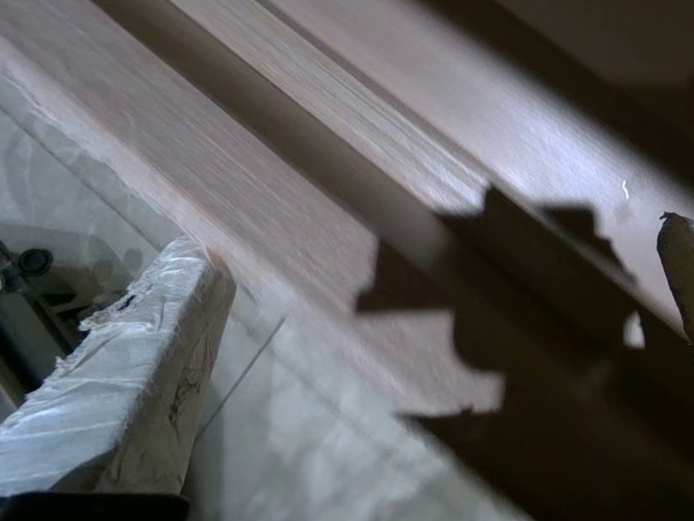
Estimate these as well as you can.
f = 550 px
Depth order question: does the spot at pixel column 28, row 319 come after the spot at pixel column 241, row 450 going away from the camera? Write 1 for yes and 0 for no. 0
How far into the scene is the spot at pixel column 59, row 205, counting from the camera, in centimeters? Roughly 70.4 cm.
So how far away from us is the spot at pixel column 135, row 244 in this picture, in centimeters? Roughly 66.6 cm.
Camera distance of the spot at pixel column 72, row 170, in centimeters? Roughly 69.1 cm.
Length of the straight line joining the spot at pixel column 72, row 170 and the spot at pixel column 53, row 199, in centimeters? Roughly 4.8 cm.
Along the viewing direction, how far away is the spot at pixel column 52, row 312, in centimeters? Roughly 51.7 cm.
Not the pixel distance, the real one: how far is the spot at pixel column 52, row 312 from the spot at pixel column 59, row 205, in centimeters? Roughly 23.5 cm.
